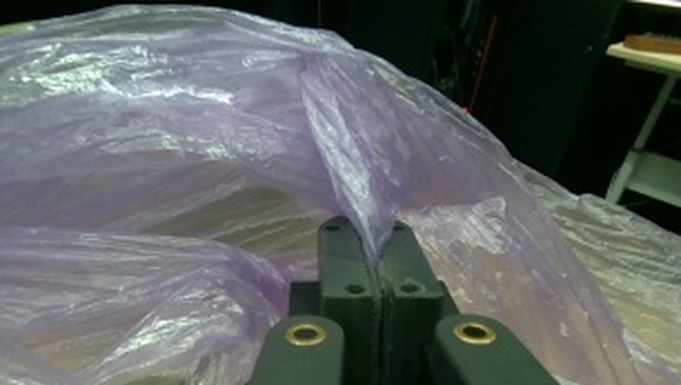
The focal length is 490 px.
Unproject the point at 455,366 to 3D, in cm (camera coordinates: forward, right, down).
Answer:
(6.4, 1.5, 2.3)

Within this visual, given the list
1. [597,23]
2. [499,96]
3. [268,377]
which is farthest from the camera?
[499,96]

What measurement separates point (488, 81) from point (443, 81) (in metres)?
0.189

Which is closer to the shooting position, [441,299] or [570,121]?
[441,299]

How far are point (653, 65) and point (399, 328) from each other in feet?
4.951

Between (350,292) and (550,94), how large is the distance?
70.30 inches

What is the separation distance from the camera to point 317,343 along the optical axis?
68 mm

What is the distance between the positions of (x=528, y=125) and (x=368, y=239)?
1833mm

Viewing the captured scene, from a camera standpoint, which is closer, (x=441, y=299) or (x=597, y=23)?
(x=441, y=299)

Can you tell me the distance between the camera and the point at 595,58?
5.008ft

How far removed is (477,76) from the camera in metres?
2.009

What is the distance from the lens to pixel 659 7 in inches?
61.73

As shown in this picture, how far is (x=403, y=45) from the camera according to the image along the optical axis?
159.2cm

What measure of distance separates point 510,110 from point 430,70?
411 mm

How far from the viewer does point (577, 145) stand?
1710mm

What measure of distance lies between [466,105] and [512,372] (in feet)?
6.858

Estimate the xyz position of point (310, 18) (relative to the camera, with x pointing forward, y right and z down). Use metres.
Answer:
(1.581, -0.098, -0.557)

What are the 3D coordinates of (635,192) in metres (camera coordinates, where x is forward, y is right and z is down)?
(1.900, 1.130, 0.002)

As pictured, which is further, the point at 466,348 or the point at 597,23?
the point at 597,23

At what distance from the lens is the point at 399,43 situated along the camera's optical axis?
1.596m

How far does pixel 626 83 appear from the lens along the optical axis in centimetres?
169.5

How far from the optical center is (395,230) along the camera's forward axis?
11.4cm

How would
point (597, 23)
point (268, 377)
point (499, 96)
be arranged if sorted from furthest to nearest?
1. point (499, 96)
2. point (597, 23)
3. point (268, 377)
